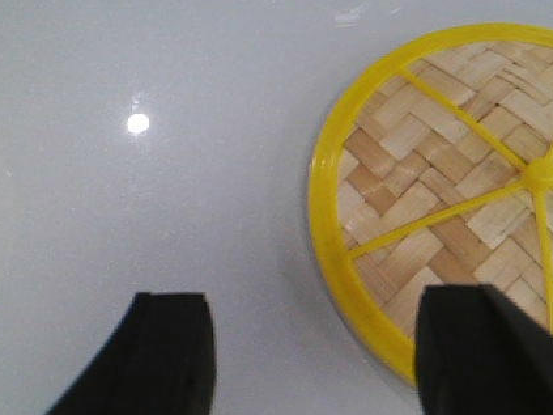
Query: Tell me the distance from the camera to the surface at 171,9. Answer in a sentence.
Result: That's 40.8cm.
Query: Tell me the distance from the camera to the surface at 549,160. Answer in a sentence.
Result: That's 31.1cm.
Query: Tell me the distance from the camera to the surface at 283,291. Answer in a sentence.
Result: That's 33.8cm.
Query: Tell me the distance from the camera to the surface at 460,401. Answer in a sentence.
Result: That's 8.7cm.
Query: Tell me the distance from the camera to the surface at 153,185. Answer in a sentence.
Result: That's 36.3cm.
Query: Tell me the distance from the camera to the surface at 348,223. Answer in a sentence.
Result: That's 32.7cm.
